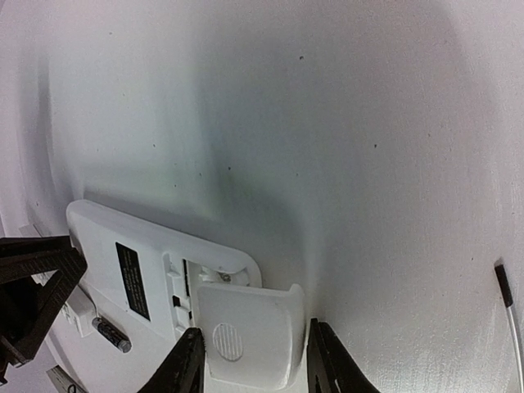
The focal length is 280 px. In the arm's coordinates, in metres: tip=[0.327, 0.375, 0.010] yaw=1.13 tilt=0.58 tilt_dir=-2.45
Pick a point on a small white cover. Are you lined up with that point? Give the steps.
Small white cover: pixel (246, 328)
Spot straight below the gripper: (254, 340)
Gap right in the picture: about 0.001 m
Gap up in the picture: about 0.010 m
Picture right, in the arm's axes = (cos(yaw), sin(yaw)) = (cos(1.13), sin(1.13)) = (0.427, 0.904)
Picture up, in the arm's axes = (-sin(yaw), cos(yaw)) = (-0.904, 0.427)
Move = gap right * picture right + gap up * picture up = 0.001 * (0.427, 0.904) + 0.010 * (-0.904, 0.427) = (-0.009, 0.005) m
Target = tip + move = (0.327, 0.375) + (-0.009, 0.005) = (0.318, 0.380) m
Distance to move = sqrt((-0.009)^2 + 0.005^2) = 0.010 m
Lined up (within 0.02 m)? 0.010 < 0.02, so yes
